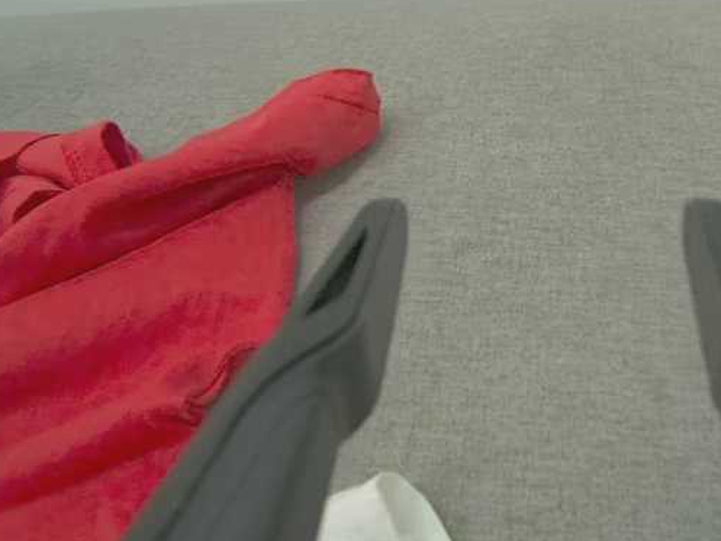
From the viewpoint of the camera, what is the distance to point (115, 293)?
27.6cm

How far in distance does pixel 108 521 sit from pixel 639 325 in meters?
0.175

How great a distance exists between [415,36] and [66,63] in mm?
217

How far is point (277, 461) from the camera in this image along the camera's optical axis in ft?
0.241

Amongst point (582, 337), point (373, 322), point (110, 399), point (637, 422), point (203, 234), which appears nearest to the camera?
point (373, 322)

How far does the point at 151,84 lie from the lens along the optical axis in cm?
41.9

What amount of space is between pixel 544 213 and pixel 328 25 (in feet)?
0.751

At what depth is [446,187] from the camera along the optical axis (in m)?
0.300

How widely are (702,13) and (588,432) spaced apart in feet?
0.905

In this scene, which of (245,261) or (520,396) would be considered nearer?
(520,396)

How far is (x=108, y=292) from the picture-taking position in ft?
0.906

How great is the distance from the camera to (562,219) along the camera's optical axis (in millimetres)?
272

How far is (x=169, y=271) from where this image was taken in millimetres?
278

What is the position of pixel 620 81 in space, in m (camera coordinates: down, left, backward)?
(-0.092, -0.125, -0.325)

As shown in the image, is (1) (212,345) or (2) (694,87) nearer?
(1) (212,345)

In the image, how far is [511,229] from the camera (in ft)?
0.902

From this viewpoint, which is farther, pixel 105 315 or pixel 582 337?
pixel 105 315

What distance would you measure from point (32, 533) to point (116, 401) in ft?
0.139

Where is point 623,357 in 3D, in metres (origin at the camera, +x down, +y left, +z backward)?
(0.030, -0.085, -0.227)

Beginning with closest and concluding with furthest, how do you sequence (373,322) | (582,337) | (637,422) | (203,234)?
(373,322) → (637,422) → (582,337) → (203,234)

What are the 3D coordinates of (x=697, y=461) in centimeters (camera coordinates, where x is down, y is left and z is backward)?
(5.8, -9.8, -20.0)

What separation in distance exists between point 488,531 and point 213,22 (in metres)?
0.381

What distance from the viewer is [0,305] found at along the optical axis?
0.281 meters
